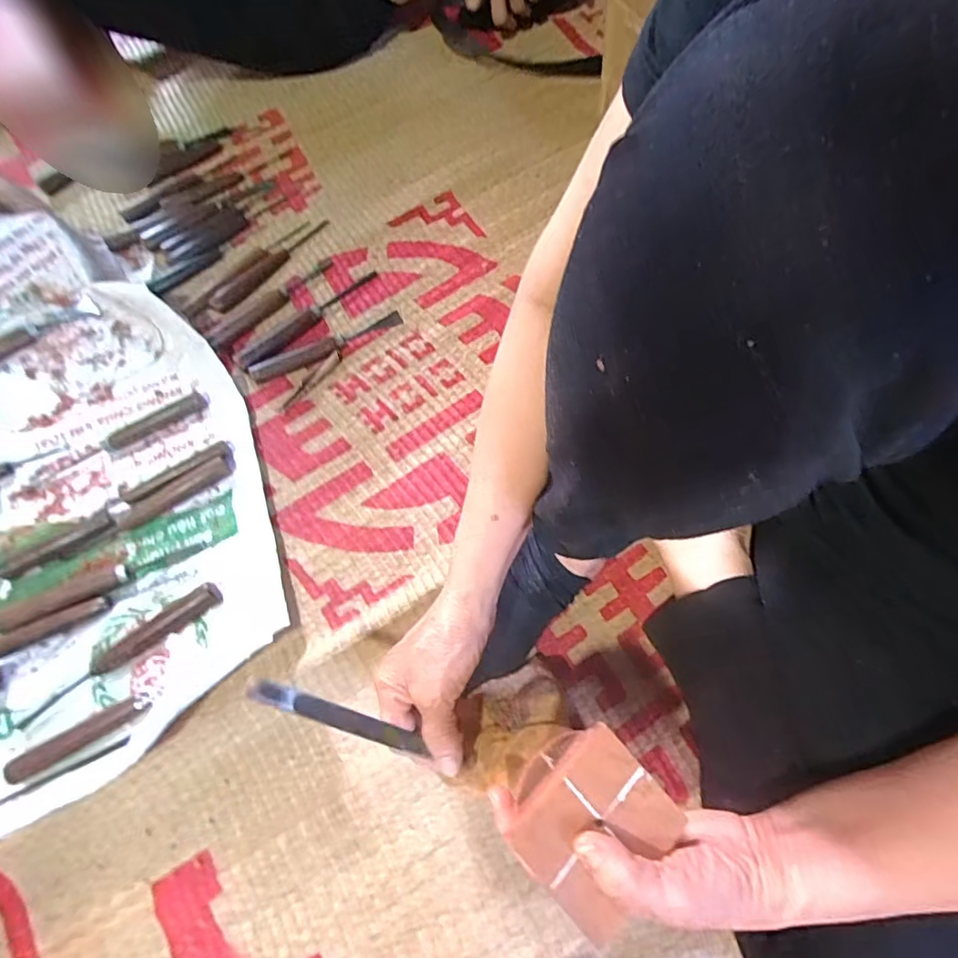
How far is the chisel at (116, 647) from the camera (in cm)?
47.7
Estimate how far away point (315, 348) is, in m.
0.58
